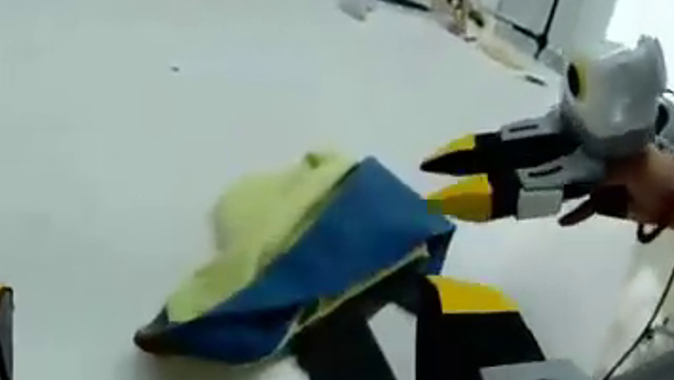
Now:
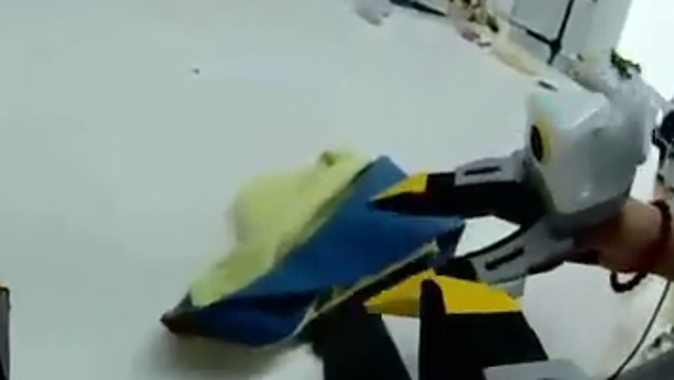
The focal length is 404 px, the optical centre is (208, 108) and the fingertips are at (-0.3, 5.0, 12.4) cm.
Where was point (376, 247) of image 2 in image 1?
[364, 252]
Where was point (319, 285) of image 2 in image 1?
[304, 296]
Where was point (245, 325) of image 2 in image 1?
[225, 342]
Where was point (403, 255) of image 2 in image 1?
[392, 261]
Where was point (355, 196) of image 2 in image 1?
[341, 200]
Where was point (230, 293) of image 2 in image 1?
[210, 308]
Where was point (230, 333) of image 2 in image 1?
[209, 351]
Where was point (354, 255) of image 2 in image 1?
[340, 262]
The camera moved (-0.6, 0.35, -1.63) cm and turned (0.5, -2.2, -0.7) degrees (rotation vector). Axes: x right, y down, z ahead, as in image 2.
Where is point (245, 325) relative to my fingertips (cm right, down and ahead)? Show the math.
Same point in image 1: (225, 342)
Lens distortion: too large to triangulate
Estimated depth ≈ 19.0 cm
Right of the camera ≈ 1.9 cm
Down from the camera ≈ 11.4 cm
Offset = (right, down, depth) - fingertips = (1.9, 11.4, 19.0) - (-0.3, 5.0, 12.4) = (2.2, 6.4, 6.6) cm
Would the fingertips close on that exact spot? no
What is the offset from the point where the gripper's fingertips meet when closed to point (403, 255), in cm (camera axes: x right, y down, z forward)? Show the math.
Same point in image 1: (392, 261)
Lens distortion: large, but it has little effect on this depth
Without the rotation = (392, 261) rotated by (-0.5, 2.2, 0.7) degrees = (410, 270)
Shift in y = 270 - 255 = 15 px
Pixels from centre = 270 - 108 = 162 px
Depth = (focal length × move down - pixels from centre × move ahead) / shift = (404 × 0.35 - 162 × (-1.63)) / 15 = (141.4 - (-264.06)) / 15 = 405.46 / 15 = 27.0 cm
Right of the camera ≈ 15.0 cm
Down from the camera ≈ 11.3 cm
Offset = (right, down, depth) - fingertips = (15.0, 11.3, 27.0) - (-0.3, 5.0, 12.4) = (15.3, 6.3, 14.6) cm
Would the fingertips close on that exact spot? no
